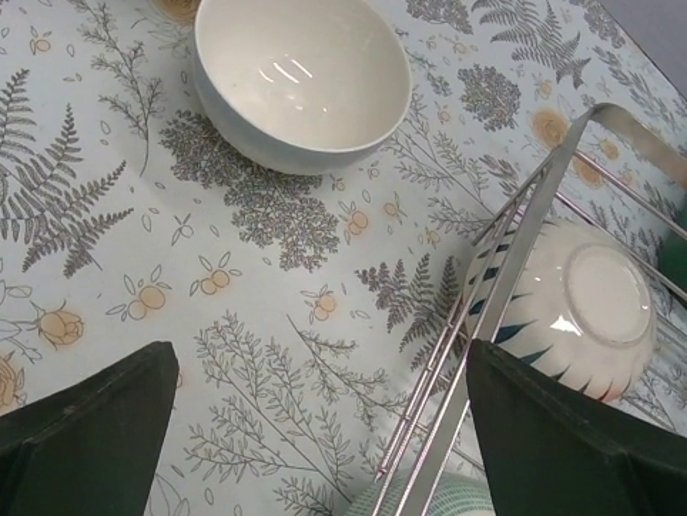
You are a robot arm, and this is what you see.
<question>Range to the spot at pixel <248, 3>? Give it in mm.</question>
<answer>308 millimeters.</answer>
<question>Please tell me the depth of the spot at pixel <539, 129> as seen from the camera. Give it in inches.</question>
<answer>It's 17.3 inches away.</answer>
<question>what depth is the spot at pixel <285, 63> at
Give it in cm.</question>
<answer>The camera is 34.2 centimeters from the spot at pixel <285, 63>.</answer>
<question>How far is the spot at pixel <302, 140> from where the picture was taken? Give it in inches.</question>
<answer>About 13.4 inches from the camera.</answer>
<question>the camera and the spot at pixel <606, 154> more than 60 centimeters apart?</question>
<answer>no</answer>
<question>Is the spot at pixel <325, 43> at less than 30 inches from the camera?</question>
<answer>yes</answer>
